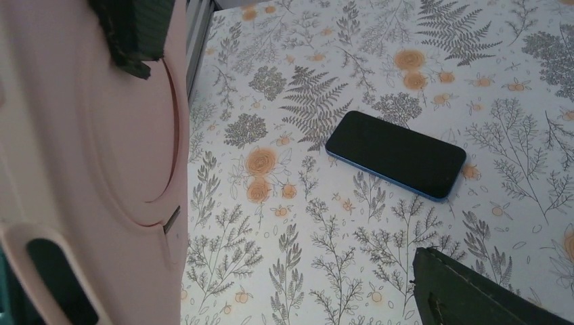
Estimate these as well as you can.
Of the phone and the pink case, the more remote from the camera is the phone.
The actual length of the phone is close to 145 millimetres.
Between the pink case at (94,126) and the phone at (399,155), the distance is 325 millimetres.
